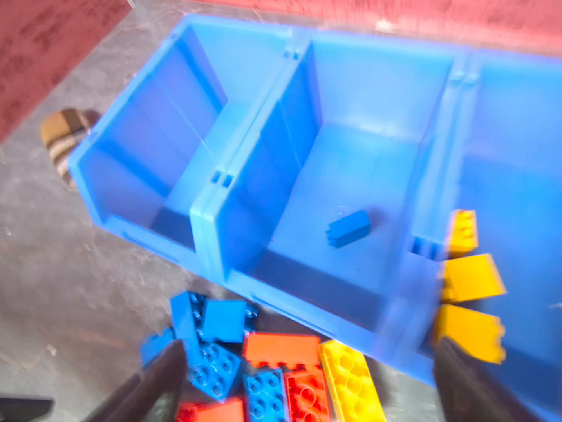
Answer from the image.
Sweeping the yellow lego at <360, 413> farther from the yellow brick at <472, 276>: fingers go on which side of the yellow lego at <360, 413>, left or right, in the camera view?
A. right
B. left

A.

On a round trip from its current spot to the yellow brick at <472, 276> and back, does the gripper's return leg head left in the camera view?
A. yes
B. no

A.

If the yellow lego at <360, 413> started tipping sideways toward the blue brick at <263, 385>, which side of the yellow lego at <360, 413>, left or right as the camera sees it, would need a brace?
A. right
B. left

B.

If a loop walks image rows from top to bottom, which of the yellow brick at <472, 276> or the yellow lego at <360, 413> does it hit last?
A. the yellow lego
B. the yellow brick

A.

